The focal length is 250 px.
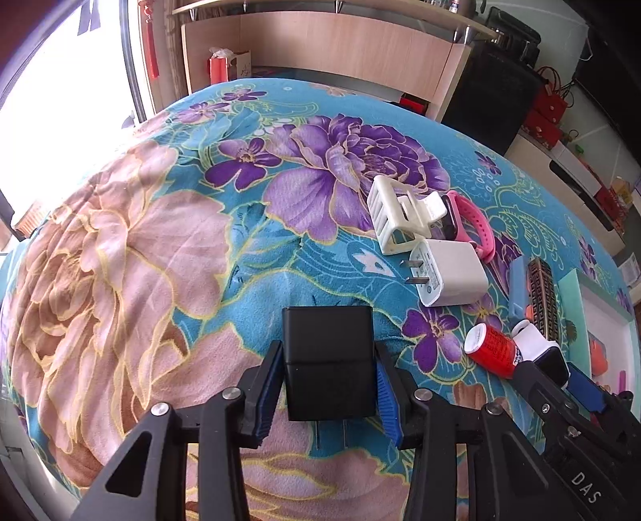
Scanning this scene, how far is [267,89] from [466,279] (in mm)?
379

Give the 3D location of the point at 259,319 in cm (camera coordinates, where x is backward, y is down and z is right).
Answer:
(-13.0, 2.0, -3.6)

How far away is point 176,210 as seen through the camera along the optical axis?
0.157 metres

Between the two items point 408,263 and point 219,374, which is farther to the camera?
point 408,263

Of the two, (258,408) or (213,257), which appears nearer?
(258,408)

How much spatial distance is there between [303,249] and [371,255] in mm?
46

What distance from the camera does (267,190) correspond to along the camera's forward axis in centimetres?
17.7

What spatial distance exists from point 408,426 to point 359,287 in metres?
0.093

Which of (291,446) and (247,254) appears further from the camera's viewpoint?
(247,254)

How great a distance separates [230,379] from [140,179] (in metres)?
0.191

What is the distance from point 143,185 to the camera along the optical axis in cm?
15.9

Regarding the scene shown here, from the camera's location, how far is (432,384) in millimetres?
123

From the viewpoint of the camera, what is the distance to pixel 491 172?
24.9 cm

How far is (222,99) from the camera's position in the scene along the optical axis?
26.1cm

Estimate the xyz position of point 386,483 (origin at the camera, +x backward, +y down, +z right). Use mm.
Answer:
(-94, 105, 32)

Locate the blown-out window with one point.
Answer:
[60, 100]

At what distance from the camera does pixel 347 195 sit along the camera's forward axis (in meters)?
0.187

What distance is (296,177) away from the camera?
18.8cm
